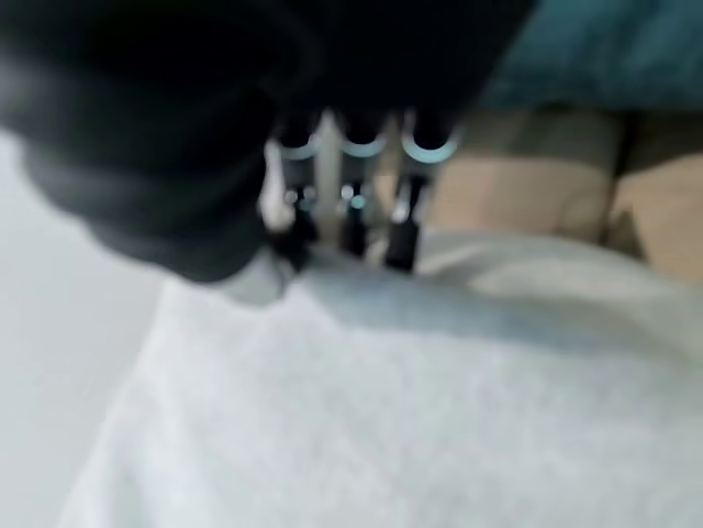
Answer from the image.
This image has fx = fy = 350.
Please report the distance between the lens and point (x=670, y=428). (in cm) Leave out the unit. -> 8.5
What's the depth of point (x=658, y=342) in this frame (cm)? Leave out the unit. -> 10.0
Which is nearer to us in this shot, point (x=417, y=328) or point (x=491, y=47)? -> point (x=491, y=47)
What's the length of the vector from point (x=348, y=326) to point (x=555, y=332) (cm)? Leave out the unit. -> 6.0
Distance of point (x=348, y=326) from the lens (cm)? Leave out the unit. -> 11.3
